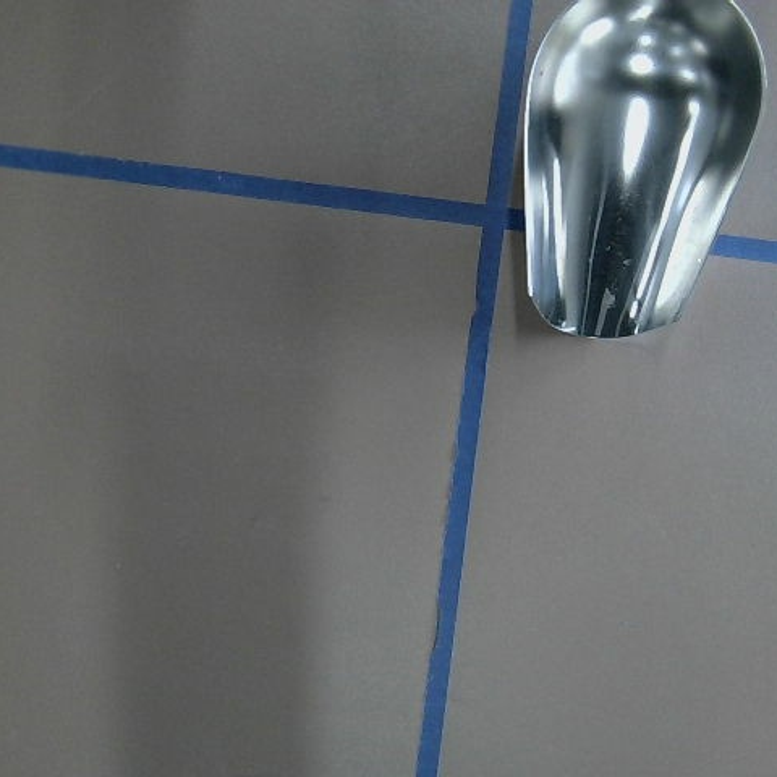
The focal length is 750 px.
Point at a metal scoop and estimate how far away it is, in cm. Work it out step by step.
Position in the image: (646, 88)
Edges: (526, 169), (740, 169)
Size in pixels = 740 - 526 = 214 px
True size: about 8.9 cm
Depth = focal length * true size / size in pixels = 750 * 8.9 / 214 = 31.2 cm
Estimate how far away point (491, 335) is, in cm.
34.6
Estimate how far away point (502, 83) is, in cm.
34.3
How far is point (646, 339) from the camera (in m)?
0.349
